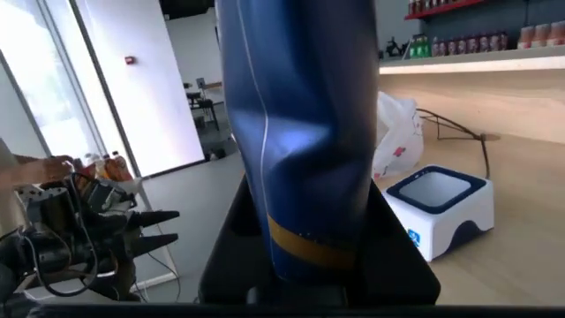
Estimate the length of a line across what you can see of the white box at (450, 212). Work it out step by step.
Real span ≈ 12.0 cm
Endpoints: (424, 167), (467, 241)
Apparent span = √((467 − 424)² + (241 − 167)²) = 86 px
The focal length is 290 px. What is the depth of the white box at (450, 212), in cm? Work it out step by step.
Depth = focal length × real span / apparent span = 290 × 12.0 / 86 = 40.5 cm
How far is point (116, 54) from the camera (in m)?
3.211
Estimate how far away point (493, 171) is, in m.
0.550
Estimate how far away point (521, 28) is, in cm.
187.3
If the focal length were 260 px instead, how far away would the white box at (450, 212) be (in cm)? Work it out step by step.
Depth = focal length × real span / apparent span = 260 × 12.0 / 86 = 36.3 cm
